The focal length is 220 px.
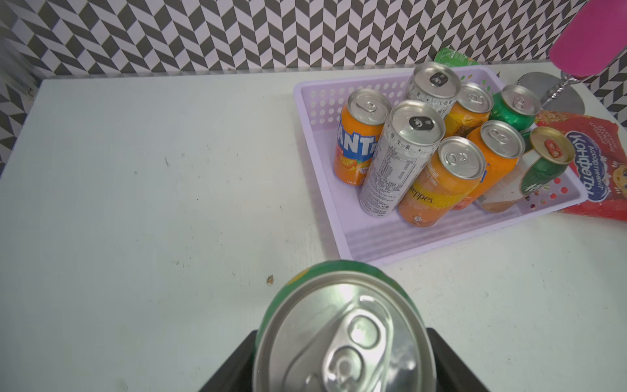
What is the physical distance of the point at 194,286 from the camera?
0.876ft

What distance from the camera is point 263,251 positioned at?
0.292m

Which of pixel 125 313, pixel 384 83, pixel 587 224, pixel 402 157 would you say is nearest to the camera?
pixel 402 157

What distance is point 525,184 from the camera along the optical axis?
0.287 metres

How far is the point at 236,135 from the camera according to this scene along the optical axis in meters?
0.366

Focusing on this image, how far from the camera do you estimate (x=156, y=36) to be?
0.367 metres

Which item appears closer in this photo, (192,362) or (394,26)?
(192,362)

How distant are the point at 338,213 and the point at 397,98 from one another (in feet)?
0.712

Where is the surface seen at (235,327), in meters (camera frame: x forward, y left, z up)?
(0.254, 0.113, -0.127)

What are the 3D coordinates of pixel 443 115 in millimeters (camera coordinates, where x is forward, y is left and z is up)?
(255, -128, 103)

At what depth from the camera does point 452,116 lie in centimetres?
28.9

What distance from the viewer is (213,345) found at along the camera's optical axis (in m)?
0.245

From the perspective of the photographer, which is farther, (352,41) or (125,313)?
(352,41)

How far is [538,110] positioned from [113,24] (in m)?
0.635

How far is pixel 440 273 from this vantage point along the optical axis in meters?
0.308

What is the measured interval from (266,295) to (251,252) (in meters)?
0.056

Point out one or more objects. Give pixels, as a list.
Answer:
- basket (424,238)

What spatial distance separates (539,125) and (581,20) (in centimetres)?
14.2
